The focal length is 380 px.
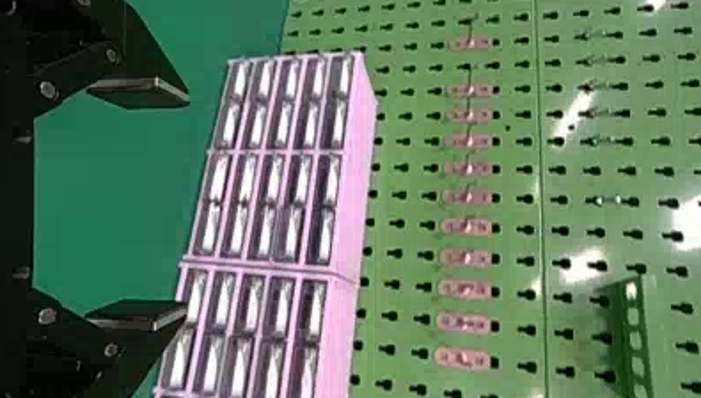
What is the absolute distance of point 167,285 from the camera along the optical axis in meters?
0.510

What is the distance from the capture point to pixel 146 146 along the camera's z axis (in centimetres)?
47.6

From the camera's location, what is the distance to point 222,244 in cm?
52.6

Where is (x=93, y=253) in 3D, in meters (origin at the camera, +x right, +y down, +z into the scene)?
(-0.277, 0.059, 0.412)

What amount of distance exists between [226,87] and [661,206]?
67.7 centimetres

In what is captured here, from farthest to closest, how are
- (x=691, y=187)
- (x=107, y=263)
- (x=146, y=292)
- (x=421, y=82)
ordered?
(x=421, y=82), (x=691, y=187), (x=146, y=292), (x=107, y=263)

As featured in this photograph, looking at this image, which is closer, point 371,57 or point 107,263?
point 107,263

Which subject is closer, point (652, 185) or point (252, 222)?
point (252, 222)

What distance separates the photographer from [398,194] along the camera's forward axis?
2.181ft

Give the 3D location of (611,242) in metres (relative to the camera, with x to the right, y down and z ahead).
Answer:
(0.381, 0.064, 0.550)

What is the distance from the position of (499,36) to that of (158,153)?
60.4 cm

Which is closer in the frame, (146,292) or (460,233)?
(146,292)

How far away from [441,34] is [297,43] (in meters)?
0.291

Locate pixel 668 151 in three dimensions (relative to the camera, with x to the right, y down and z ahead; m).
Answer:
(0.481, -0.071, 0.569)

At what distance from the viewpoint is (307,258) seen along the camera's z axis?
495 millimetres

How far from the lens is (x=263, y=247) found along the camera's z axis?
1.653ft

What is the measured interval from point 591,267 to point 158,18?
0.685 meters

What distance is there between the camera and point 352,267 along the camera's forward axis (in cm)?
56.8

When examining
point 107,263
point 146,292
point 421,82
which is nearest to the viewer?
point 107,263

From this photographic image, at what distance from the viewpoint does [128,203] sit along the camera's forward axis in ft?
1.494

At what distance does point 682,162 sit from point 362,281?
516 mm

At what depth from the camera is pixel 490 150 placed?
634 millimetres

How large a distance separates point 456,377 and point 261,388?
275mm
